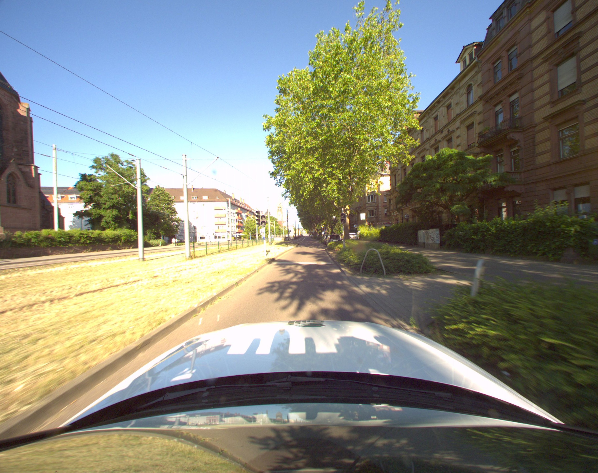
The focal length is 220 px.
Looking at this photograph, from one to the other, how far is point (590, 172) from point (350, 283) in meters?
16.1

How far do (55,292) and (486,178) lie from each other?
67.9 feet

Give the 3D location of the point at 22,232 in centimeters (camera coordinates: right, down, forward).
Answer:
(-2982, -26, 2380)

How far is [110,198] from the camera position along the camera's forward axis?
38.9 meters

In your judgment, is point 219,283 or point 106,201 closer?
point 219,283

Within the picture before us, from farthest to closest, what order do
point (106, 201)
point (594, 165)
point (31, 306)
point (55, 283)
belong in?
point (106, 201) → point (594, 165) → point (55, 283) → point (31, 306)

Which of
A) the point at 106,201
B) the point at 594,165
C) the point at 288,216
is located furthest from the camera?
the point at 288,216

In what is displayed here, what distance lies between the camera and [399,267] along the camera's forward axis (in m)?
8.60

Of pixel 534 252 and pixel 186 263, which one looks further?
pixel 186 263

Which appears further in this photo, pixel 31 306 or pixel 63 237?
pixel 63 237

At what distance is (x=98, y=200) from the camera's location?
128 feet

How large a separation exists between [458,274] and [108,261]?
20.9 meters

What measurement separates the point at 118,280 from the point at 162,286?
269cm

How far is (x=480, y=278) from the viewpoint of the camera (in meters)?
3.60

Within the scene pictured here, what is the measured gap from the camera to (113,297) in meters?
5.79

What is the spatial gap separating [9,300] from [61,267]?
938 centimetres

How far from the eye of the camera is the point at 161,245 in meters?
44.1

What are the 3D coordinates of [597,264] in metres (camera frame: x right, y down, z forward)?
(10.06, 0.98, 7.64)

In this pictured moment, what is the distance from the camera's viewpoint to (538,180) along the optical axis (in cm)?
1506

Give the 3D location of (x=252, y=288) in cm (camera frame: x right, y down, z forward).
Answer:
(-145, 151, 646)

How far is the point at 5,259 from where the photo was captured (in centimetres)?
2055

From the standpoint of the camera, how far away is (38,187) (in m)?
30.3

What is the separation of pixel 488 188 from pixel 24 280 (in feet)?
91.0
